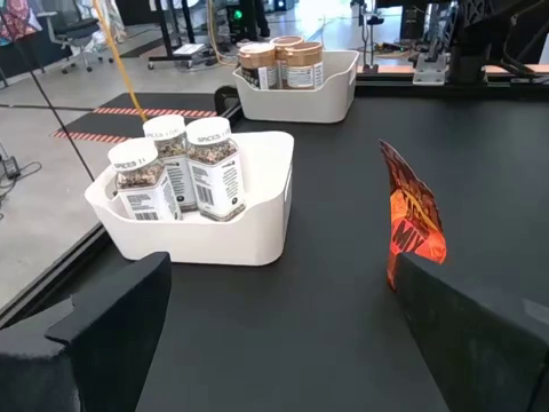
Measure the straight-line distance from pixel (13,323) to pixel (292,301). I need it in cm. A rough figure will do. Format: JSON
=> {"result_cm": 25}
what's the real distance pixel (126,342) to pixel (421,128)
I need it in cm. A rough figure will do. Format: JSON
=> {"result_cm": 57}
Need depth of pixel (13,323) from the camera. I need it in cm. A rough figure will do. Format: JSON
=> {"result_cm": 32}
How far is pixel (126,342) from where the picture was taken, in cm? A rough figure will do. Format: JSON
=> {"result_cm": 8}
